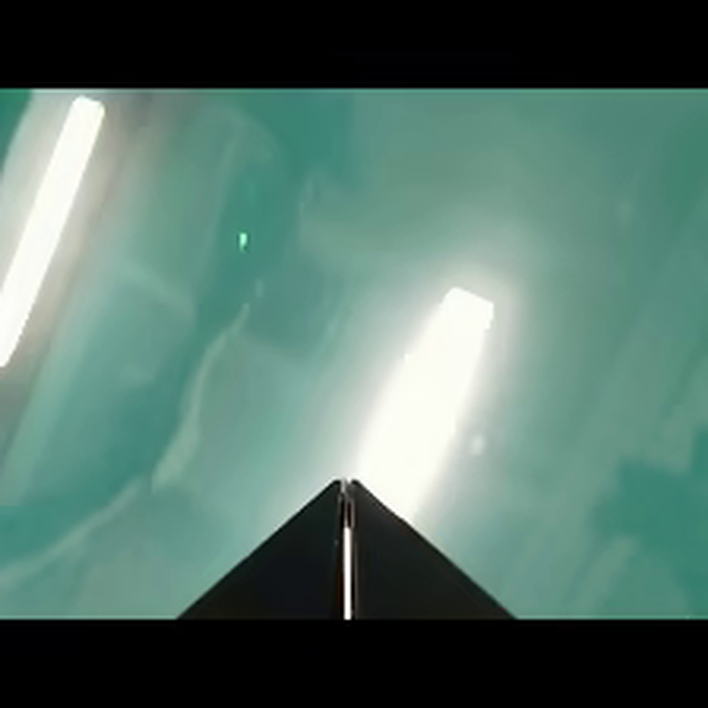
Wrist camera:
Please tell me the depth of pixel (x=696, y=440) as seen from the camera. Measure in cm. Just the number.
36.4

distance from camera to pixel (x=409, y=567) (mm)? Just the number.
122

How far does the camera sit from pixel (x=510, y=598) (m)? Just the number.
0.400

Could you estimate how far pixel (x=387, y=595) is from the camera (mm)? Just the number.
117

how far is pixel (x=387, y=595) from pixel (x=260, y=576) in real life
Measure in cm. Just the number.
2.1

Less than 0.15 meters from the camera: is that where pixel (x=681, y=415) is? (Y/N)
N.

